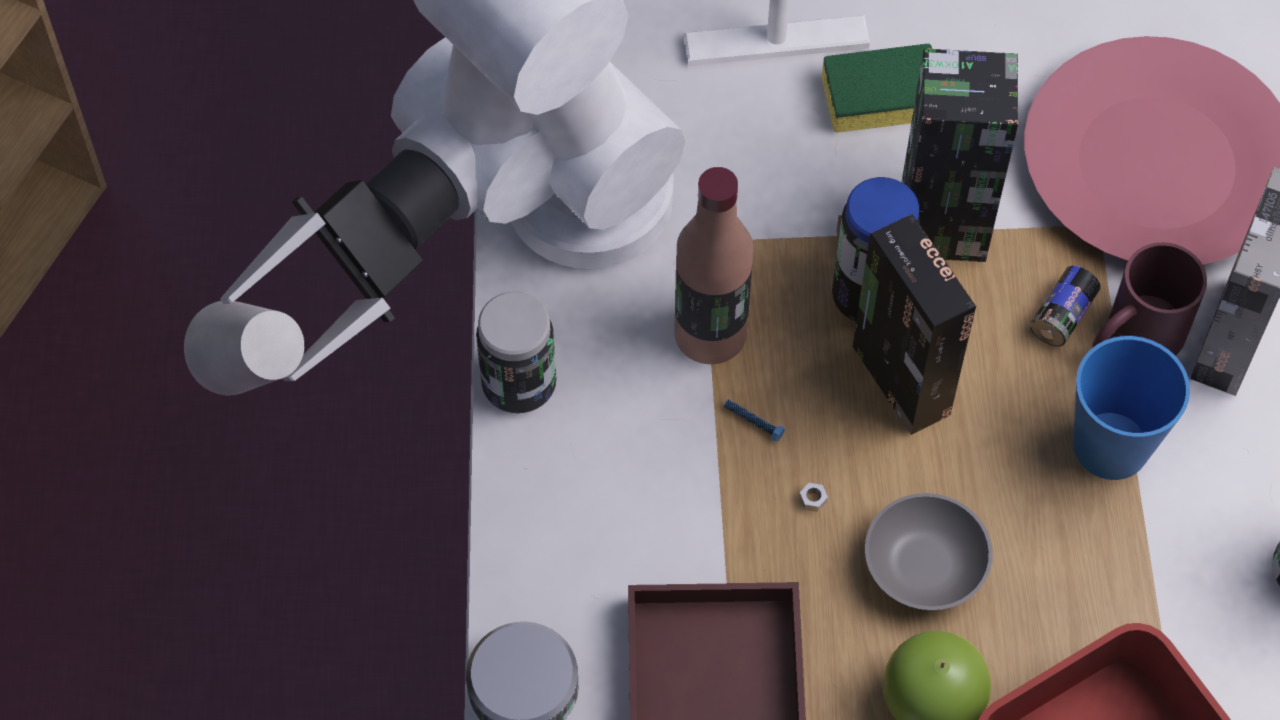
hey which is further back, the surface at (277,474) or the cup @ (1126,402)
the surface at (277,474)
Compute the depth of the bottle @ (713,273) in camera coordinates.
1.99 m
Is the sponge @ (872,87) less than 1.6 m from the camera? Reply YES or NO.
NO
